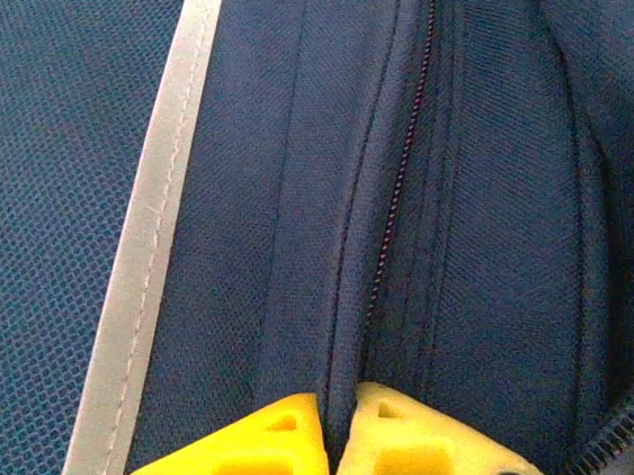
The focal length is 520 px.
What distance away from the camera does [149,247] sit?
0.120m

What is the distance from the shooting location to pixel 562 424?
9.8 centimetres

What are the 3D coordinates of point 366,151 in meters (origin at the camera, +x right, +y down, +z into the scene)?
(0.009, -0.016, 0.093)

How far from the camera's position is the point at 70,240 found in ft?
0.401

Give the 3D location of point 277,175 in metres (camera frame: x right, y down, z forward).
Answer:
(-0.009, -0.014, 0.119)

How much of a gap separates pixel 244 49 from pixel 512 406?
4.00 inches

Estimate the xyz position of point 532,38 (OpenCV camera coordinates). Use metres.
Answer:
(0.055, -0.051, 0.128)

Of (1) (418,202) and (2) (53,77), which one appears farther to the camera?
(2) (53,77)

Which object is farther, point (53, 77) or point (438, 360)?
point (53, 77)

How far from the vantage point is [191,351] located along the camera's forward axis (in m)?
0.115

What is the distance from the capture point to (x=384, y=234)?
0.091 metres

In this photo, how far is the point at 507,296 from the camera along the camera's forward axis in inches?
4.13

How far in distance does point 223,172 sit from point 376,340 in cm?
5.4

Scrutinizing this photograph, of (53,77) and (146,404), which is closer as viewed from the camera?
(146,404)

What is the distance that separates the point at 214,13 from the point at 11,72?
0.062m

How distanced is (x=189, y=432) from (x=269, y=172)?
5.9 centimetres

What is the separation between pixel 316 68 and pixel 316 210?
0.106ft

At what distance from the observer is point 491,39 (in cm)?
12.8

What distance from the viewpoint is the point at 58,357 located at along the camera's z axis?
4.48 inches

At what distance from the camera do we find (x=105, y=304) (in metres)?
0.116

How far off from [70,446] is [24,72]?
0.329 ft
